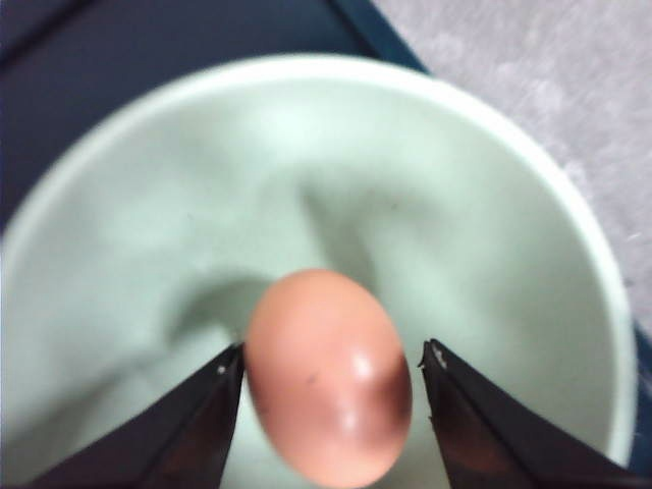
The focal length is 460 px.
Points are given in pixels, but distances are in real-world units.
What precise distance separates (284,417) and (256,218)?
0.056 metres

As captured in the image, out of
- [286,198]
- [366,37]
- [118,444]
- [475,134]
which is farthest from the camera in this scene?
[366,37]

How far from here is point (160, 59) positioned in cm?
14.6

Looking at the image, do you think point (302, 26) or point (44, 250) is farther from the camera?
point (302, 26)

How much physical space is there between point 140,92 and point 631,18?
0.588 ft

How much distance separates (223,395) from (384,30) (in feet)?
0.400

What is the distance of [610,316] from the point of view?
0.337 ft

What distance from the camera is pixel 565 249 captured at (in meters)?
0.106

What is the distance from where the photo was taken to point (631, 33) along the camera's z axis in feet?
0.574

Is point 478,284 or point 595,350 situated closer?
point 595,350

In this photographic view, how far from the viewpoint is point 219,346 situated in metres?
0.144

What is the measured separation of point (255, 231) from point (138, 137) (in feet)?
0.165

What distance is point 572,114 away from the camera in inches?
6.73

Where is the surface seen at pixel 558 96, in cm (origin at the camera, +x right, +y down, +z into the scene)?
(8.0, -5.4, 17.0)

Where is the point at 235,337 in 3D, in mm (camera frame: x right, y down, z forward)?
(-32, 30, 145)

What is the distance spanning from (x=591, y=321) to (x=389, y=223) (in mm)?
57

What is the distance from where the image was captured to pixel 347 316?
0.349 ft

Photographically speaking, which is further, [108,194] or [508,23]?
[508,23]

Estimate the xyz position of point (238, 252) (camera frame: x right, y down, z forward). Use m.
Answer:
(-0.030, 0.003, 0.137)

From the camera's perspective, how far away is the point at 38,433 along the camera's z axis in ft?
0.314

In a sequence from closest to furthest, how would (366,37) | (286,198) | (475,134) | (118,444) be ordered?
(118,444) → (475,134) → (286,198) → (366,37)

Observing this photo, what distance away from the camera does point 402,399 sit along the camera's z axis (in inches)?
4.16
